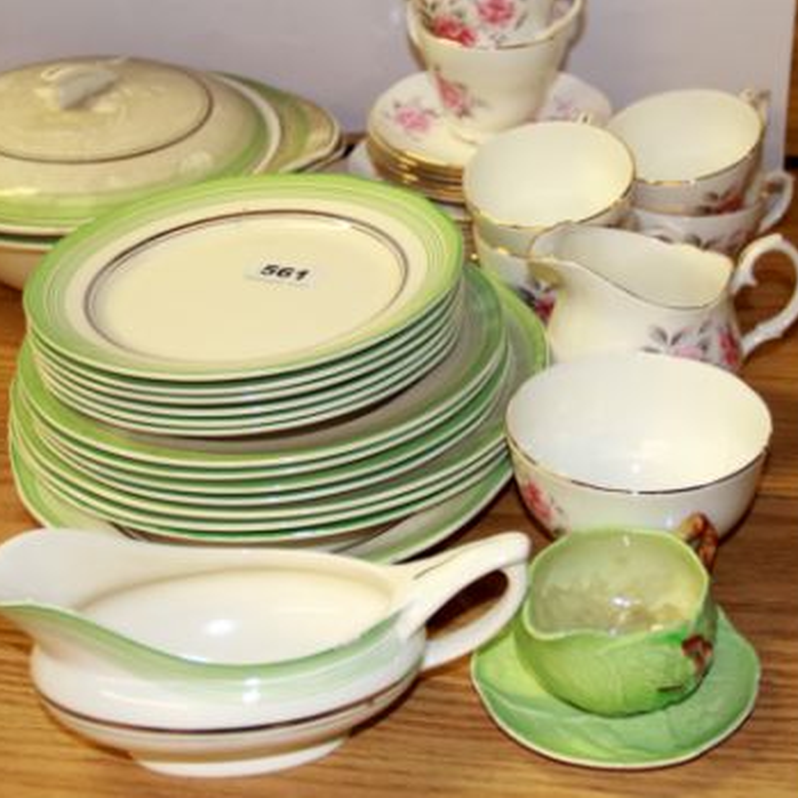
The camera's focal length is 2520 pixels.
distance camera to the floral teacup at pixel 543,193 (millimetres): 1280
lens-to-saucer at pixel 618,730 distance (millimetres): 1022
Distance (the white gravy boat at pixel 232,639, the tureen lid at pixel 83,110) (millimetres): 366
